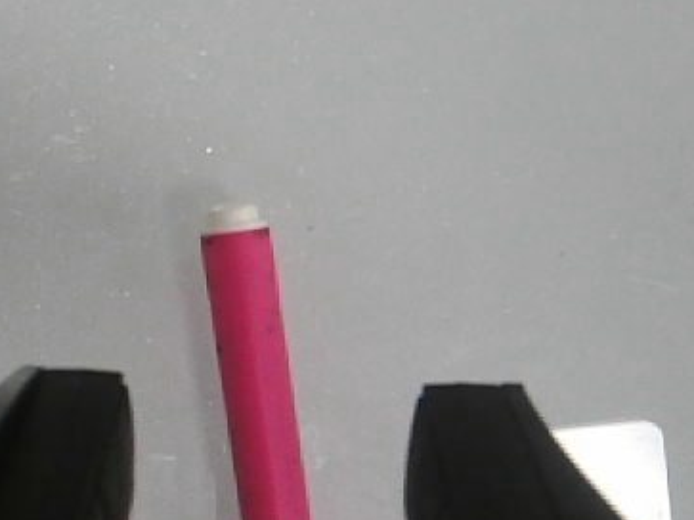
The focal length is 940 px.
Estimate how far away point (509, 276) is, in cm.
22.6
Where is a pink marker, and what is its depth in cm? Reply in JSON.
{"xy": [239, 268], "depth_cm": 20.3}
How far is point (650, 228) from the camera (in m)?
0.230
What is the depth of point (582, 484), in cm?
9.4
